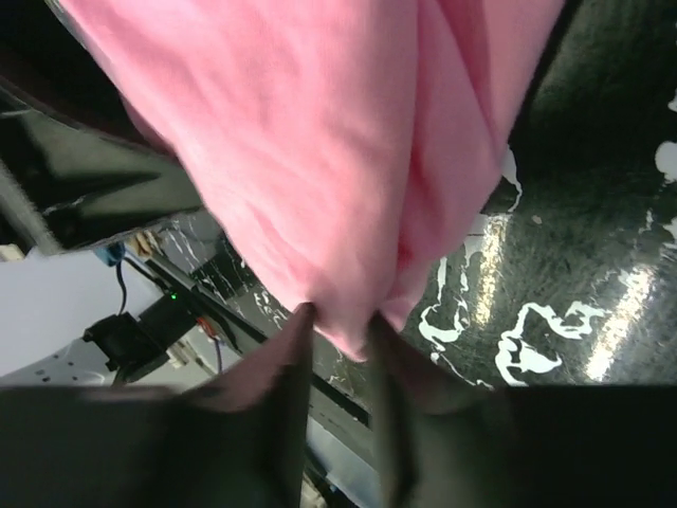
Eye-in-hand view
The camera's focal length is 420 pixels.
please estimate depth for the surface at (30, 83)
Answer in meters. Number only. 0.151
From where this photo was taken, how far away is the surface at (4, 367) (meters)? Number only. 0.731
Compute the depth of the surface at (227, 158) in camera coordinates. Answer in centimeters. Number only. 11.6
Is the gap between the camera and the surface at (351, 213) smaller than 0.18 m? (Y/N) Y
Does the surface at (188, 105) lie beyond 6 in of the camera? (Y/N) N
